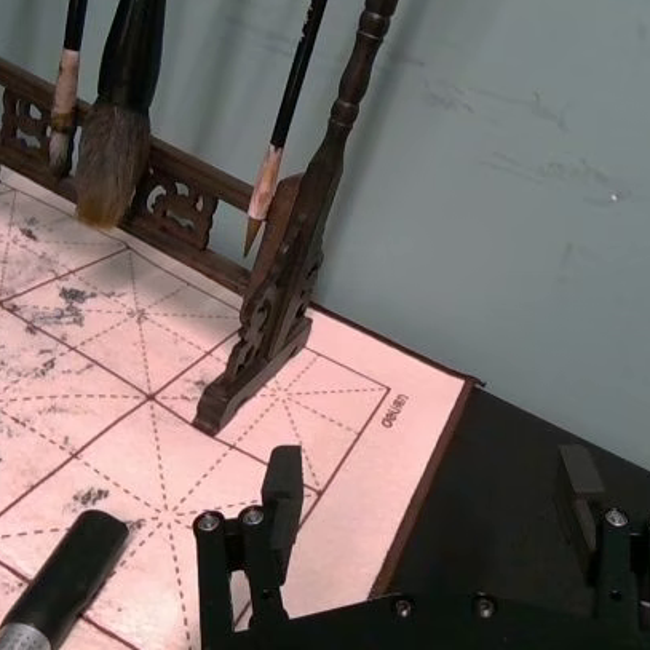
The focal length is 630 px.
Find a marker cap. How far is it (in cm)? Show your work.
Pixel: (61, 586)
Edge pixels: (45, 562), (93, 596)
Apparent size = √((93 - 45)² + (596 - 562)²) = 59 px
Actual size ≈ 2.0 cm
Depth = focal length × actual size / apparent size = 630 × 2.0 / 59 = 21.4 cm
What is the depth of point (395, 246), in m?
0.425
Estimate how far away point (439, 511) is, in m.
0.312
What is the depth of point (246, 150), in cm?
43.3
